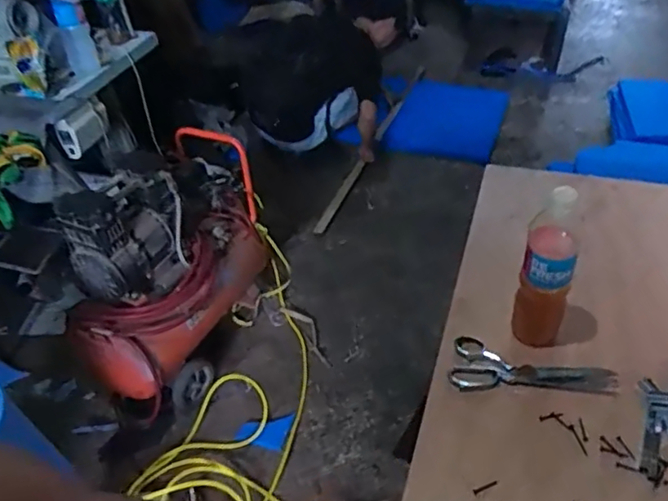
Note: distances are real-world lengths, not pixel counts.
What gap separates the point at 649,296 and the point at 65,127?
1.465 m

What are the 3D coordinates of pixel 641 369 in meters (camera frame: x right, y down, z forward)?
(0.475, 0.183, 0.848)

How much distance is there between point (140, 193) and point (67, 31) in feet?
1.791

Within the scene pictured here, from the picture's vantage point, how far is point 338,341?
179.2 cm

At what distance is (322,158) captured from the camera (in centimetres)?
229.7

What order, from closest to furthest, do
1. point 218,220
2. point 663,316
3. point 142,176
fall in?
point 663,316 < point 142,176 < point 218,220

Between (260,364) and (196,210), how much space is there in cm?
49.1

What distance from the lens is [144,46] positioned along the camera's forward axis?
1.712 m

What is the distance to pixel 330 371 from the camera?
1723 mm

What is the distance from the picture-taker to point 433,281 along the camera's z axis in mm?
1965

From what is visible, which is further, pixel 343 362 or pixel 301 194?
pixel 301 194

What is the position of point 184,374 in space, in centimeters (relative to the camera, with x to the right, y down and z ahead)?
(-41.6, 34.7, 161.4)

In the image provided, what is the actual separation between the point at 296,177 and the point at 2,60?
1014 millimetres

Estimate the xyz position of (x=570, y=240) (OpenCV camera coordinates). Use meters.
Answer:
(0.333, -0.014, 0.785)

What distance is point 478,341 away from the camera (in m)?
0.891

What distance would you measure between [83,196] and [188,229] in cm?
36.0

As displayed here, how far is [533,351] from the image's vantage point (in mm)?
866

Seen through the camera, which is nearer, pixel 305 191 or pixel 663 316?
pixel 663 316

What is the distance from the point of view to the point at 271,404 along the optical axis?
1.629 m

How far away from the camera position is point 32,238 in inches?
79.99

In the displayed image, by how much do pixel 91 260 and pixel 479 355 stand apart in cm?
98.0

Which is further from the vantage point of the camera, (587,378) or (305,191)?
(305,191)

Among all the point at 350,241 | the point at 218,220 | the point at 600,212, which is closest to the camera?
the point at 600,212
